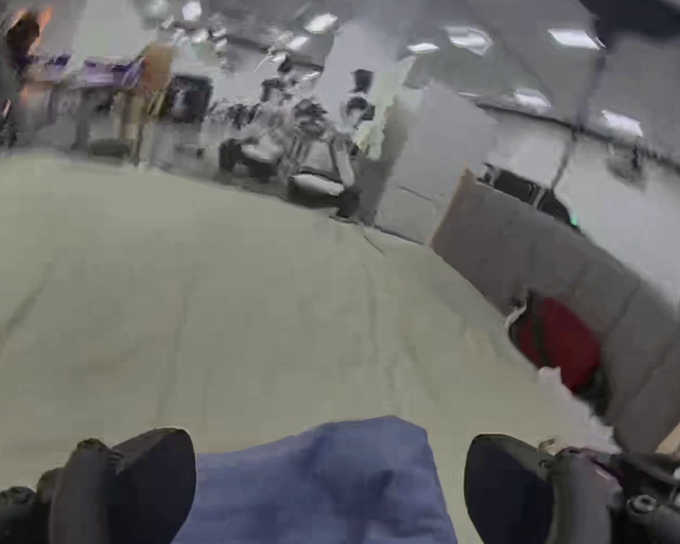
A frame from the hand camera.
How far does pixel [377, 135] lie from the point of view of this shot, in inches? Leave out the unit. 136.9
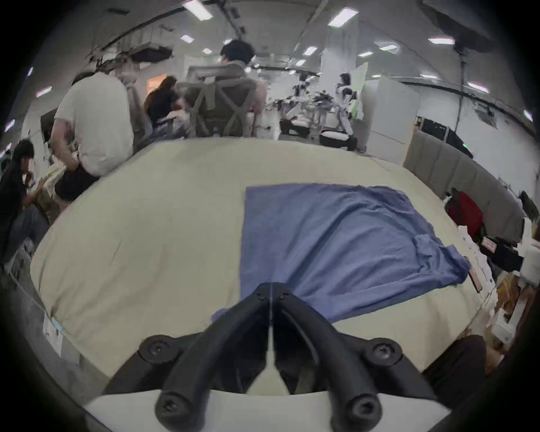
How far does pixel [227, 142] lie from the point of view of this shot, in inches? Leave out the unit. 33.4
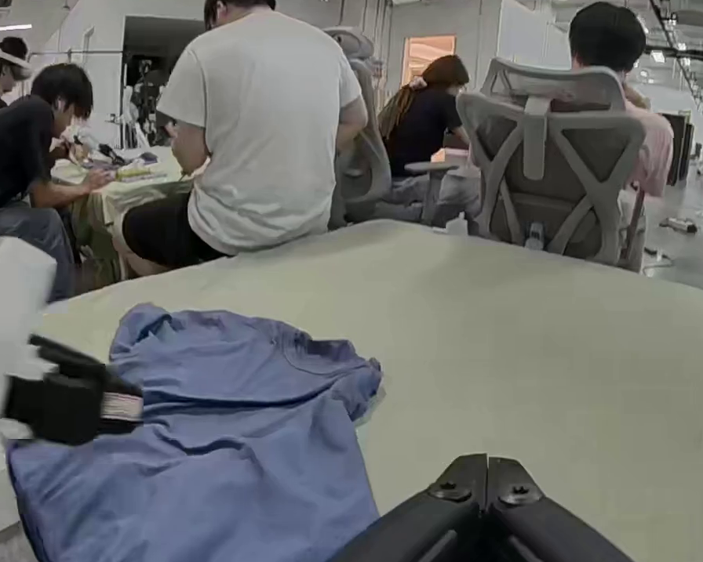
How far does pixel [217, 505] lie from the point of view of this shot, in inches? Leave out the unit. 14.8
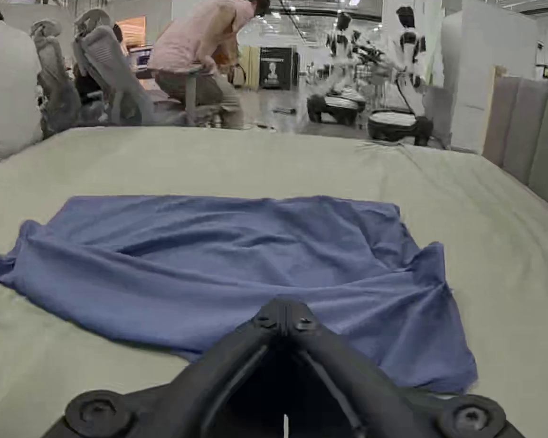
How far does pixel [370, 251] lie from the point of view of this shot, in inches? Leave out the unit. 13.9
